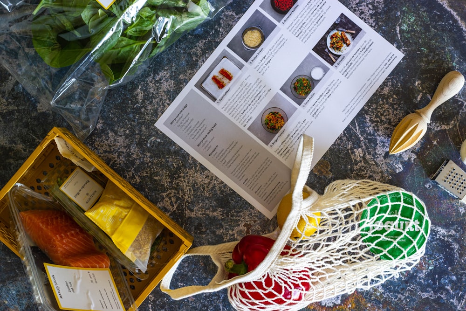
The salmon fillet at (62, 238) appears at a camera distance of 60cm.
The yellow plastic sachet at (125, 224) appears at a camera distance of 60cm.
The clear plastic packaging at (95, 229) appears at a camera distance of 61cm.
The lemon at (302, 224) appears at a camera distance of 61cm.
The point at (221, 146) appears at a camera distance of 67cm.
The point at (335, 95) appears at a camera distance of 67cm.
